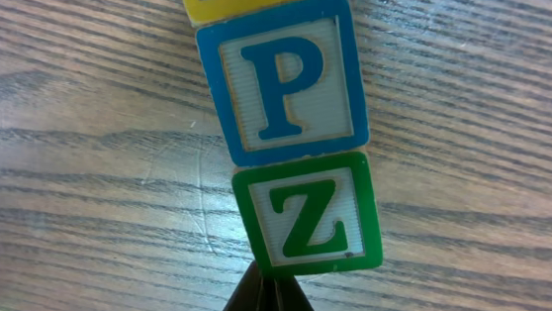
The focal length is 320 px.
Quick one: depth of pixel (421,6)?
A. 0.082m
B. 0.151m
A
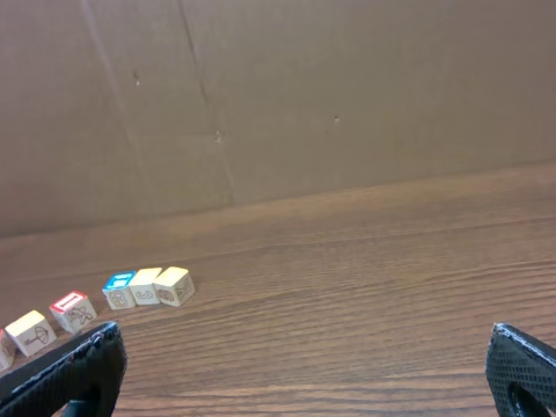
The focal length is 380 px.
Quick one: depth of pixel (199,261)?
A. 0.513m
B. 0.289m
A
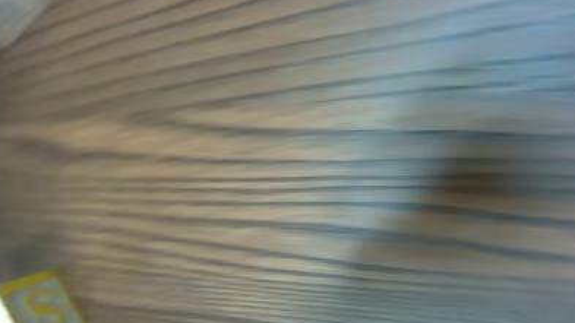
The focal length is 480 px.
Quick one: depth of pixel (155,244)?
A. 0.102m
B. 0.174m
B
